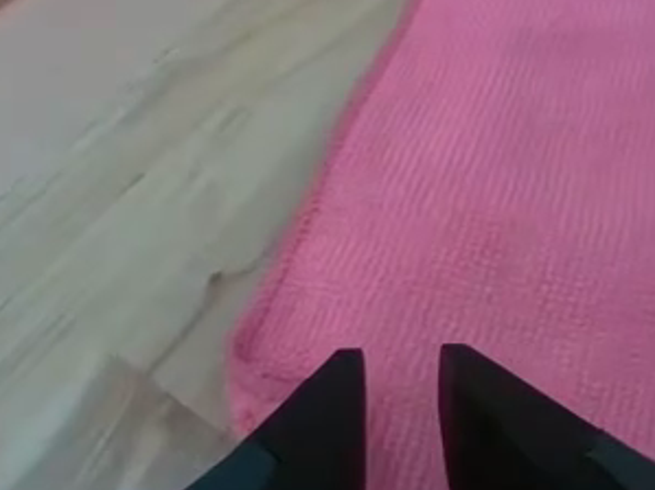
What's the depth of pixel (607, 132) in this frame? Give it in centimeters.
15.3
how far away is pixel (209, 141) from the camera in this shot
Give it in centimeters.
16.0
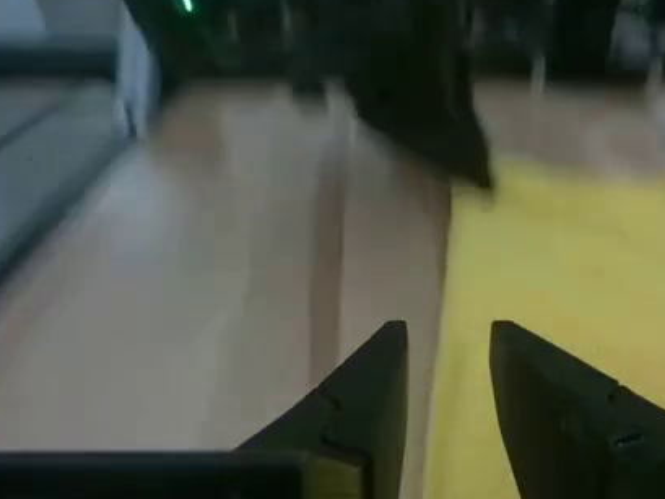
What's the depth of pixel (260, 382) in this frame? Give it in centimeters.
19.2
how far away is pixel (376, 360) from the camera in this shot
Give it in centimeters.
8.3
